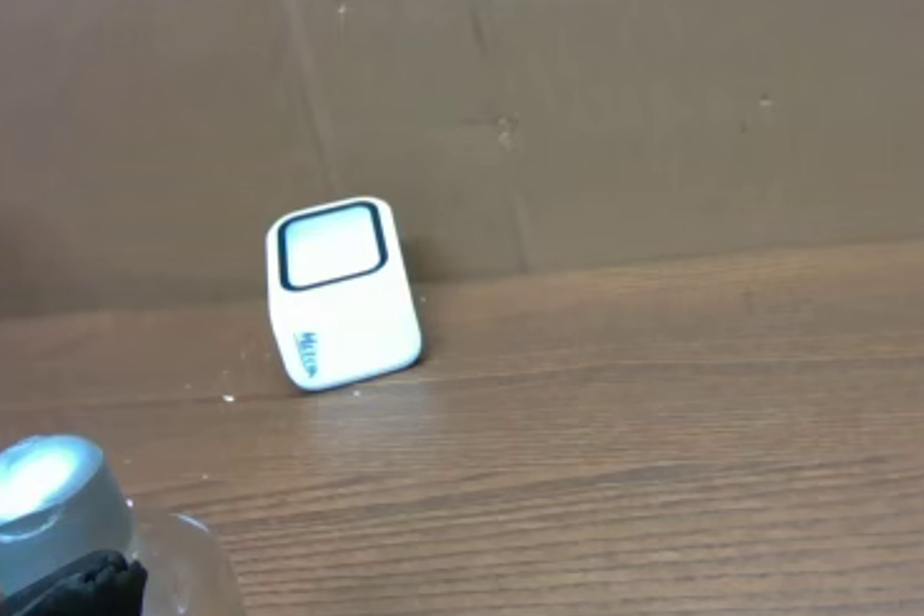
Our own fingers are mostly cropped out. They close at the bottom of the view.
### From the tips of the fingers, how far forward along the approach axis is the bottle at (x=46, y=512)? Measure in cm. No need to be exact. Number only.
7

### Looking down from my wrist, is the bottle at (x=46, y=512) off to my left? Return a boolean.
True

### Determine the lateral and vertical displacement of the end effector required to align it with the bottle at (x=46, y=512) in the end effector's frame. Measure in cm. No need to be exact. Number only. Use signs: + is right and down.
-12, 5

